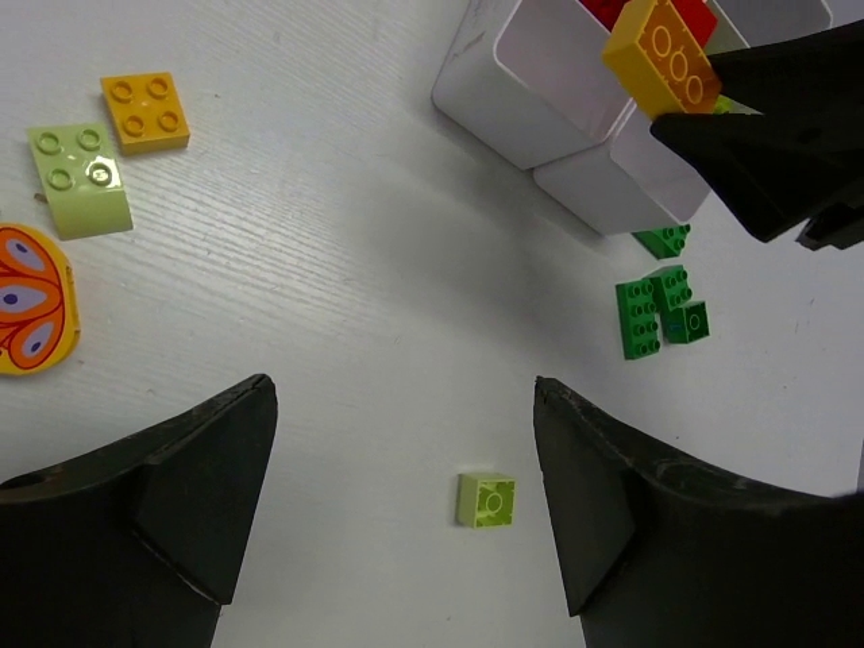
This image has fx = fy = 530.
Q1. To get the dark green lego near column 685, row 324 closer to the gripper, should someone slide it left or right in the camera image?
A1. Left

Q2. Exchanging the dark green lego near column 685, row 324 with the green brick near column 488, row 493, does the green brick near column 488, row 493 travel toward the image's right or left side?
A2. Right

Q3. If the image were displayed upside down on a monitor, which of the green brick near column 488, row 493 or the dark green lego near column 685, row 324 would a viewer see further down the screen?
A3. The dark green lego

